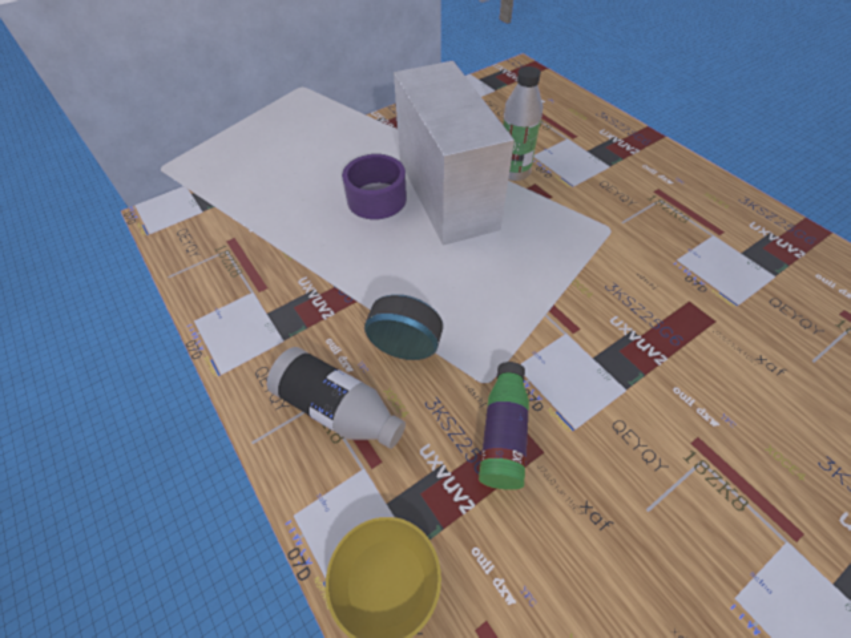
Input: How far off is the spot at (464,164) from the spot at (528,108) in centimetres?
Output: 16
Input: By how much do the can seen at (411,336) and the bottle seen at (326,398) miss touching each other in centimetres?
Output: 5
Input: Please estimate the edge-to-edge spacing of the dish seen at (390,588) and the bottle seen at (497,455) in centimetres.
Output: 7
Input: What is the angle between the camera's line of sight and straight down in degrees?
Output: 36
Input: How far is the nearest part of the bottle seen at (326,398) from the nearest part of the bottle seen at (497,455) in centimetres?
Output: 8
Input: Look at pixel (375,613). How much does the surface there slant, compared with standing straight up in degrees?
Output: 90
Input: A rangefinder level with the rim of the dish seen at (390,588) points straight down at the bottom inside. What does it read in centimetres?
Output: 3
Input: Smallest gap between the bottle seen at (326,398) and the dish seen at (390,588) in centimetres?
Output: 7
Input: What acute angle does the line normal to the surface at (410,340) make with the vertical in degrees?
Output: 90
